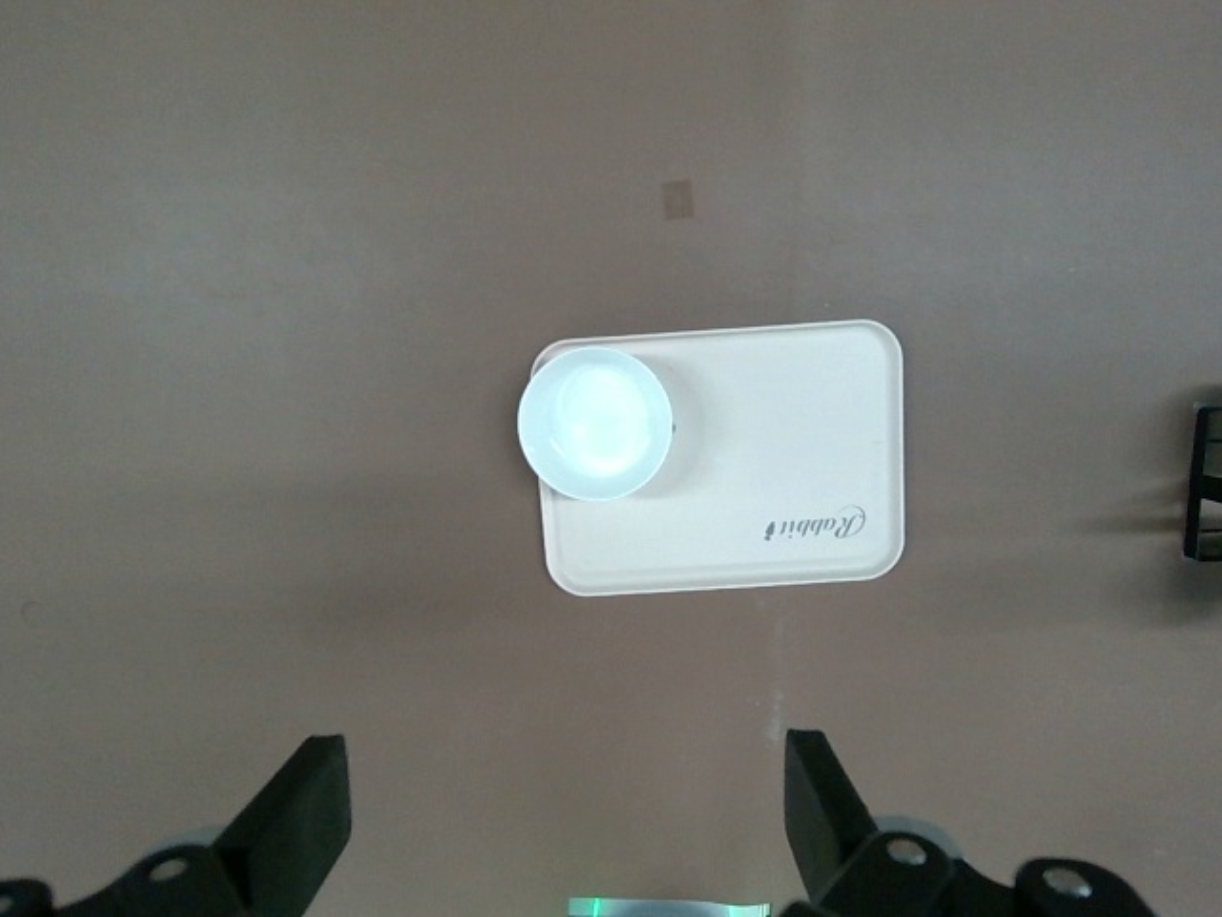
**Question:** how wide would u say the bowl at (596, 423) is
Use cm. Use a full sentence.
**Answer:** Measured across, the bowl at (596, 423) comes to 12.1 centimeters.

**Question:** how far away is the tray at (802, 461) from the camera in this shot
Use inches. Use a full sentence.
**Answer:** The tray at (802, 461) lies at roughly 24.7 inches from the camera.

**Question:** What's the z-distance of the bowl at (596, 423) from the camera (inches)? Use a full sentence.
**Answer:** From the viewpoint of this photo, the bowl at (596, 423) is 23.9 inches away.

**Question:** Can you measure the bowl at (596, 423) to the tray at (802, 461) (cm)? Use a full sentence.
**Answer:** Taking depth into account, the bowl at (596, 423) and the tray at (802, 461) are 17.8 centimeters apart.

